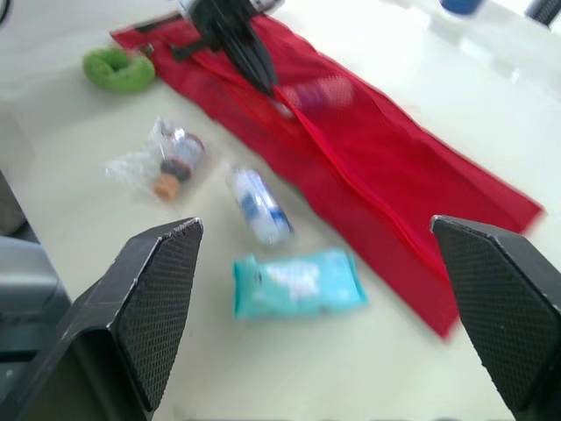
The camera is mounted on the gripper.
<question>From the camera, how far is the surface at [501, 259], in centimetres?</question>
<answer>7.0 cm</answer>
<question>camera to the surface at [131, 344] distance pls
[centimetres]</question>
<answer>6.0 cm</answer>
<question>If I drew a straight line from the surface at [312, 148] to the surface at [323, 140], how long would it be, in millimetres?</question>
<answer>14 mm</answer>
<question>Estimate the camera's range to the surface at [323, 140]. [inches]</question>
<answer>13.5 in</answer>
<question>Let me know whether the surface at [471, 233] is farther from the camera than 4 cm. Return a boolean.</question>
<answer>True</answer>
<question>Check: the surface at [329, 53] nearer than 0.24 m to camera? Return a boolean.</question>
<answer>False</answer>
